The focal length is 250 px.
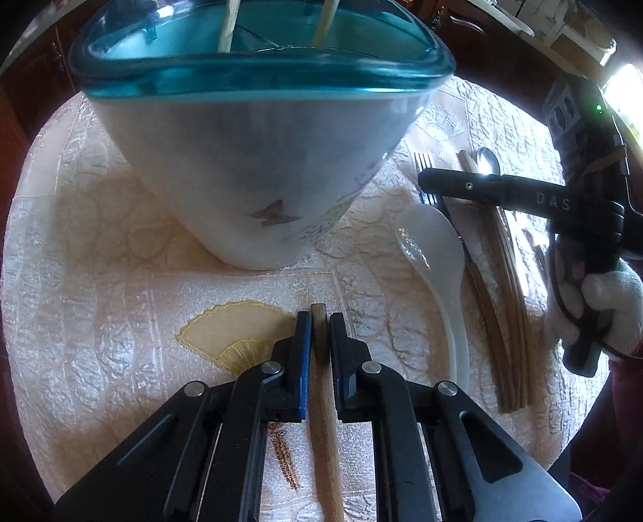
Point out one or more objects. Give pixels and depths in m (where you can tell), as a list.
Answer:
- wooden chopstick (321,385): 0.101 m
- white ceramic spoon (434,257): 0.137 m
- white utensil holder (261,160)
- fork (425,160): 0.167 m

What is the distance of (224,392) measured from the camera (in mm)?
70

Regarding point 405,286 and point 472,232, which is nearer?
point 405,286

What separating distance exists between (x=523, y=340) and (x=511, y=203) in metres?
0.094

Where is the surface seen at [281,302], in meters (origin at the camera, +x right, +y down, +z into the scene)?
(-0.017, 0.019, 0.114)

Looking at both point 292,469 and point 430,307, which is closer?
point 292,469

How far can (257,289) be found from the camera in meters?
0.114

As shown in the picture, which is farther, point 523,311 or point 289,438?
point 523,311

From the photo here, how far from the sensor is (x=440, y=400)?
0.062 metres

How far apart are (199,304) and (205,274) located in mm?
15

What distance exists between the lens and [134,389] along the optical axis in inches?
3.20

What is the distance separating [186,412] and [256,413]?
0.86 inches

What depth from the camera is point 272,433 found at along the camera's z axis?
0.089m

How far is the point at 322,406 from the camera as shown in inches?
3.82

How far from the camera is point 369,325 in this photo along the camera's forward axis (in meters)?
0.116

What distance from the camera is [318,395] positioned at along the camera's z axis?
9.9 cm

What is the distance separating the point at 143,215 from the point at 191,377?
0.090 m

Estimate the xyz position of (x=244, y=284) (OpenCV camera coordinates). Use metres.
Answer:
(-0.034, 0.010, 0.113)
